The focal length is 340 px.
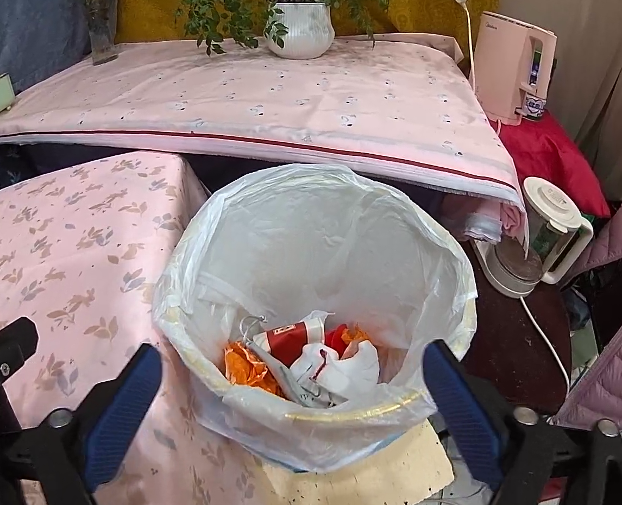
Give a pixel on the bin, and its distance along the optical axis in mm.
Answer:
[319, 270], 419 mm

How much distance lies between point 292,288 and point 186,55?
72.7 cm

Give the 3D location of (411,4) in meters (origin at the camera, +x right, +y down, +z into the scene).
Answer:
(0.279, -0.664, 0.695)

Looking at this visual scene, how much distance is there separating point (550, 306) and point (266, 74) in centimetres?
75.1

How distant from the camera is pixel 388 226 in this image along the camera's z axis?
0.35 metres

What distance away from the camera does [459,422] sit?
0.08 m

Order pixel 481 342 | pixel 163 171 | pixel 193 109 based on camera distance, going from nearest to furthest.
pixel 163 171 < pixel 193 109 < pixel 481 342

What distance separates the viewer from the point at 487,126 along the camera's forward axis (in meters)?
0.45

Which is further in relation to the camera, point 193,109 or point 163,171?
point 193,109

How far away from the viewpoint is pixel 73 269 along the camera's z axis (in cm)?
26.9

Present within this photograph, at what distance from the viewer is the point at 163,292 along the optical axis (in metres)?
0.24

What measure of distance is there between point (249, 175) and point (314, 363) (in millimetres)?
211

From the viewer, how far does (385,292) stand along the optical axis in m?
0.39

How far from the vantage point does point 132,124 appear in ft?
1.38

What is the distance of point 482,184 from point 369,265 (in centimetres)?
16.2

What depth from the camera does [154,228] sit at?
0.31 metres

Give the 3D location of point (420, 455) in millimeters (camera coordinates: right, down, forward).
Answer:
(150, 270, 374)

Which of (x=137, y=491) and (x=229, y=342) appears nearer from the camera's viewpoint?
(x=137, y=491)
